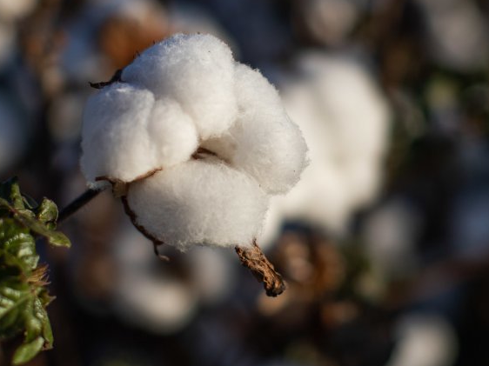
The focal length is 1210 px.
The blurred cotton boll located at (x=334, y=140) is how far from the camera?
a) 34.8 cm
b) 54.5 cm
b
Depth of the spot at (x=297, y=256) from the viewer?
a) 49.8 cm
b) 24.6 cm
a
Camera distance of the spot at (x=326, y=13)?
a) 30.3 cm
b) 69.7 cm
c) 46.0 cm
b
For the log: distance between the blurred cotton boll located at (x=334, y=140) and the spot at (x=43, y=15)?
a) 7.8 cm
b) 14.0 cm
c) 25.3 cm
b
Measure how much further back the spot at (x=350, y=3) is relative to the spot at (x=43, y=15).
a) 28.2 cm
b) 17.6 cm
b
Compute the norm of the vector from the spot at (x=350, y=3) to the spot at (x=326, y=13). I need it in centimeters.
2.2 cm.
